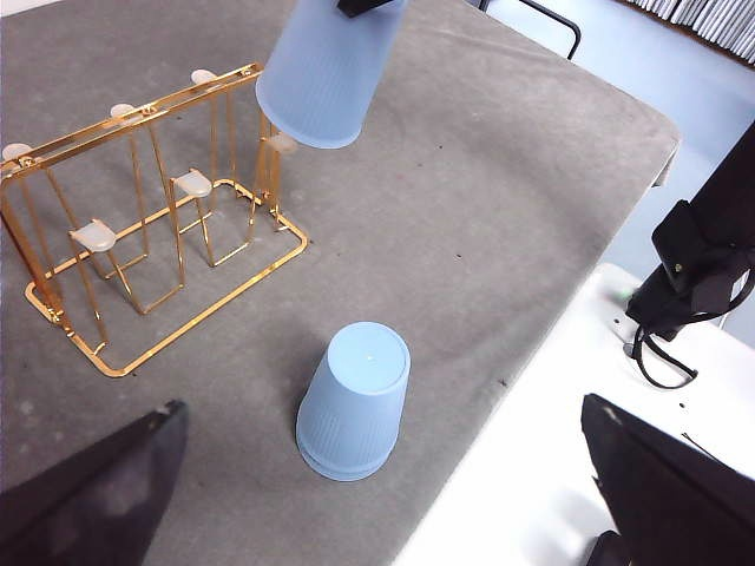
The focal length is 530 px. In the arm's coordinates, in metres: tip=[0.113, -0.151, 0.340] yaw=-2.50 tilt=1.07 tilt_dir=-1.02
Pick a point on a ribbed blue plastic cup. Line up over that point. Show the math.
Ribbed blue plastic cup: pixel (352, 406)
Spot straight below the gripper: below the picture
Error right in the picture ~ 0.008 m
Error up in the picture ~ 0.110 m
Picture right, in the arm's axes = (cos(yaw), sin(yaw)) = (cos(-2.50), sin(-2.50)) = (-0.801, -0.598)
Picture up, in the arm's axes = (-sin(yaw), cos(yaw)) = (0.598, -0.801)
Move = error right * picture right + error up * picture up = 0.008 * (-0.801, -0.598) + 0.110 * (0.598, -0.801) = (0.059, -0.093) m
Target = tip + move = (0.113, -0.151) + (0.059, -0.093) = (0.172, -0.244) m
Length of the move = sqrt(0.059**2 + (-0.093)**2) = 0.110 m
Lined up before moving (within 0.02 m)? 0.110 >= 0.02, so no
